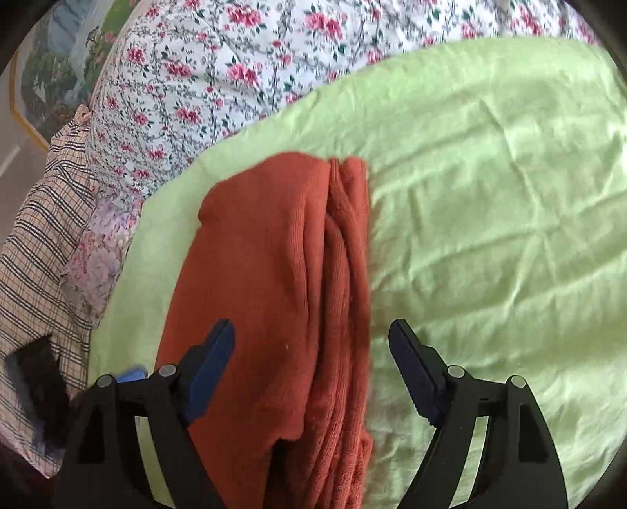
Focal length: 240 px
Subtracting the depth of the green sheet located at (490,235) from that of the floral quilt located at (235,70) gives one hundred sixty millimetres.
Along the camera's viewing axis, the surface at (156,241) is four hundred fifty-four millimetres out.
The range from the camera to the surface at (502,230) is one hundred eleven millimetres.
